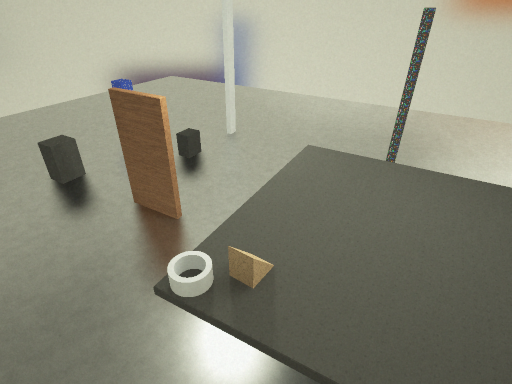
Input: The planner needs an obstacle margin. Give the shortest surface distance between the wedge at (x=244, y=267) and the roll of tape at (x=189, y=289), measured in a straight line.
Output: 0.040 meters
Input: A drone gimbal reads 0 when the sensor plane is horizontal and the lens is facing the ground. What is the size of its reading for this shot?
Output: 59°
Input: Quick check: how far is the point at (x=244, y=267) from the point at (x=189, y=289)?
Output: 0.134 meters
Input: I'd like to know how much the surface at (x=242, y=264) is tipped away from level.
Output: 90°
